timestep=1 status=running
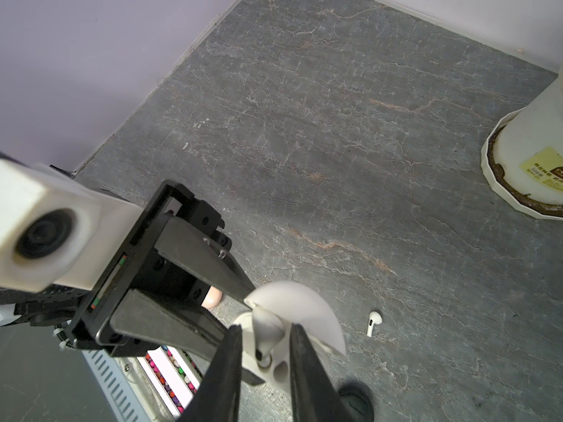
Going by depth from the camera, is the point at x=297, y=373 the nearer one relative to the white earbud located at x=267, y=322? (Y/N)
Y
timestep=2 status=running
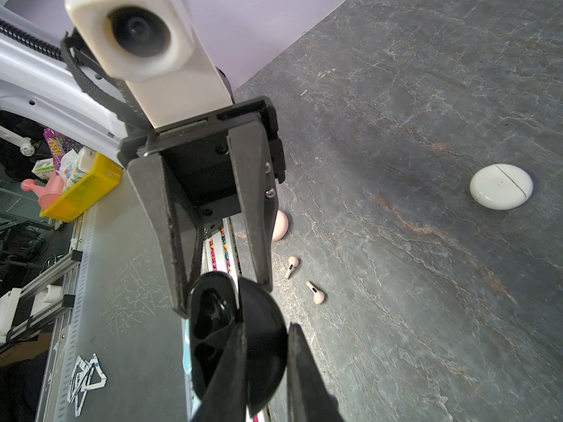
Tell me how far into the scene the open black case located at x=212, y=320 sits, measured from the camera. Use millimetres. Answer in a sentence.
The photo places the open black case located at x=212, y=320 at a depth of 96 mm.
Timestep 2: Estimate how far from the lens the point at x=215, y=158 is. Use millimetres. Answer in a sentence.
From the lens, the point at x=215, y=158 is about 130 mm away.
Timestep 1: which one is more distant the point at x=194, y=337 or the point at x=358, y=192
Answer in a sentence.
Of the point at x=194, y=337 and the point at x=358, y=192, the one with the larger depth is the point at x=358, y=192.
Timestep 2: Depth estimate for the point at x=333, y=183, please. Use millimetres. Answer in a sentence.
From the lens, the point at x=333, y=183 is about 386 mm away.
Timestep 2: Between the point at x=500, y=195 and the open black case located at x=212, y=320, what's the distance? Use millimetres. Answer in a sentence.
Measured point to point, the point at x=500, y=195 and the open black case located at x=212, y=320 are 323 mm apart.
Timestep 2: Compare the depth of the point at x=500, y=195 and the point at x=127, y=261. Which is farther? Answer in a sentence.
Seen from the camera, of the point at x=500, y=195 and the point at x=127, y=261 the further one is the point at x=127, y=261.
